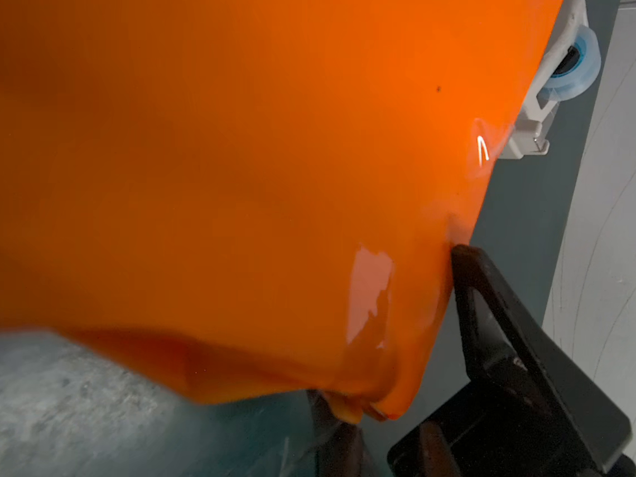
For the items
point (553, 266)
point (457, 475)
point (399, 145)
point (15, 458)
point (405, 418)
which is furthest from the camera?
point (553, 266)

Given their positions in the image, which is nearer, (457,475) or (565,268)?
(457,475)

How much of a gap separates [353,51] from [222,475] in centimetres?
17.6

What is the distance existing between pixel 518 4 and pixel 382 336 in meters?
0.116

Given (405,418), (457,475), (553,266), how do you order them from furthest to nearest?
(553,266)
(405,418)
(457,475)

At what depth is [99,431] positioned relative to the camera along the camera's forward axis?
0.141 meters

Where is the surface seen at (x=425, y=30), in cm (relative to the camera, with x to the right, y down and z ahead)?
(3.0, -5.4, 9.9)

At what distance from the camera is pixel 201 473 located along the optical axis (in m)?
0.172

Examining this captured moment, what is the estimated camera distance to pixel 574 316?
56.4cm

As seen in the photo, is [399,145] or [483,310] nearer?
[399,145]

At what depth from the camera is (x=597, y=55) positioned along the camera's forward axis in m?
0.249

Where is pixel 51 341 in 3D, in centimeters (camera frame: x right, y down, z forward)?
(-7.5, 2.8, 12.7)

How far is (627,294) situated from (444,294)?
0.594 meters

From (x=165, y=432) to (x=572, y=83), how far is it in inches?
12.43

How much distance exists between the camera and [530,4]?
0.124 m

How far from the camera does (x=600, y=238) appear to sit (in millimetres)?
542

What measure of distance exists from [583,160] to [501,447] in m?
0.604

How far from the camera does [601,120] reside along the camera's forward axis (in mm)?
547

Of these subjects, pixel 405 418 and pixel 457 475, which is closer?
pixel 457 475

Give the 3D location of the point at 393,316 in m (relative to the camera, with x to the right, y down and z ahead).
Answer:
(0.025, 0.023, 0.118)

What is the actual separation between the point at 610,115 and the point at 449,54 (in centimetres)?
63.6

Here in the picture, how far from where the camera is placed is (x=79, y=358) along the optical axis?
13.3 cm

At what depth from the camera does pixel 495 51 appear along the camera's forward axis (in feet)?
0.385
